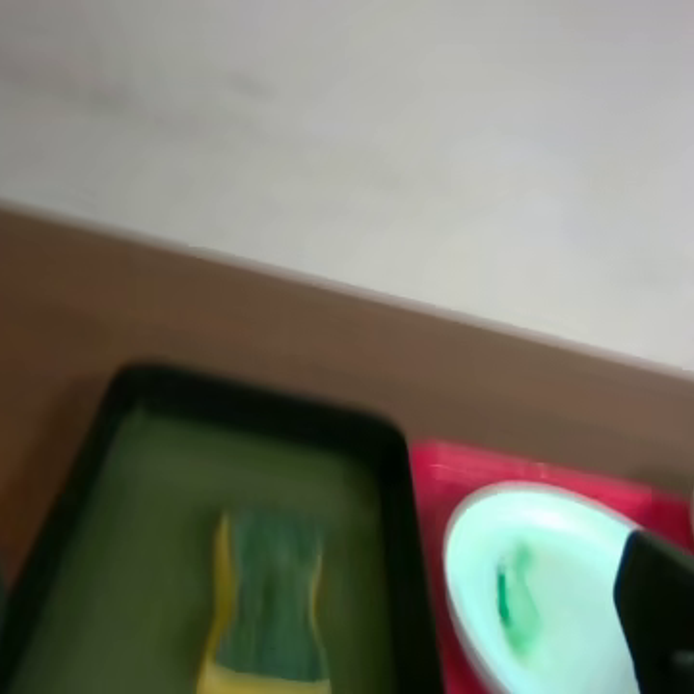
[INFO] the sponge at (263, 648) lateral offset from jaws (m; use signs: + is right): -0.021
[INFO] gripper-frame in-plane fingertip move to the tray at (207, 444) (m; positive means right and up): -0.069, -0.162
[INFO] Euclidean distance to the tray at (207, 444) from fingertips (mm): 319
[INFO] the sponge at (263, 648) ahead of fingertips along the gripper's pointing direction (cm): 11.5
